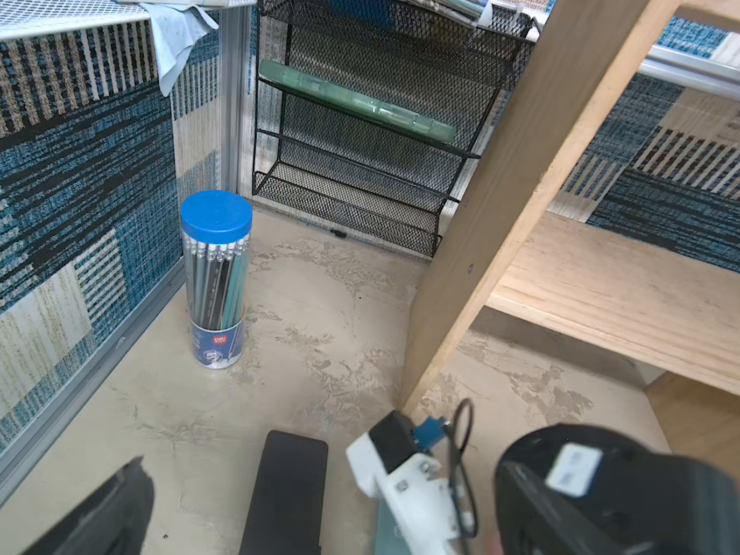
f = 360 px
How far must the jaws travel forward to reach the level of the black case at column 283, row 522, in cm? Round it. Around 15 cm
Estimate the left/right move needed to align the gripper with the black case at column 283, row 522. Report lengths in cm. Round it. Left: 4 cm
